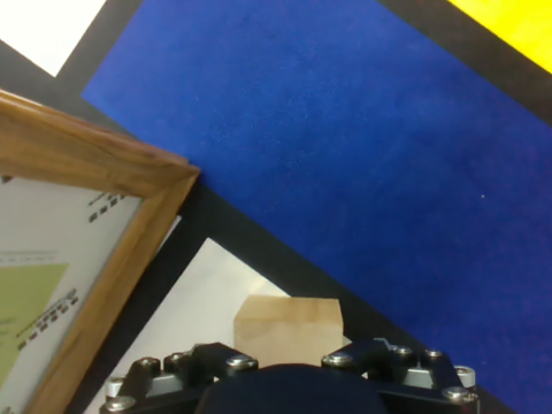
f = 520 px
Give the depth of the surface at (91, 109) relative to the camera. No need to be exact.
34 centimeters, roughly.
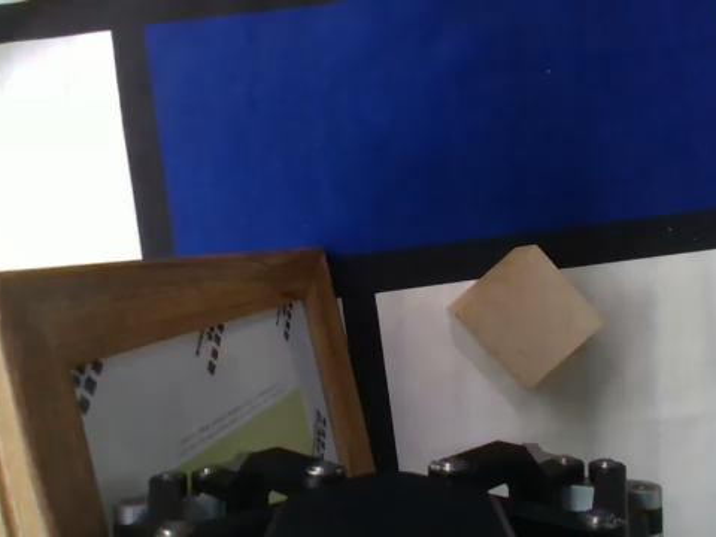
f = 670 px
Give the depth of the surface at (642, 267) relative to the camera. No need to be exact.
42 centimeters, roughly.
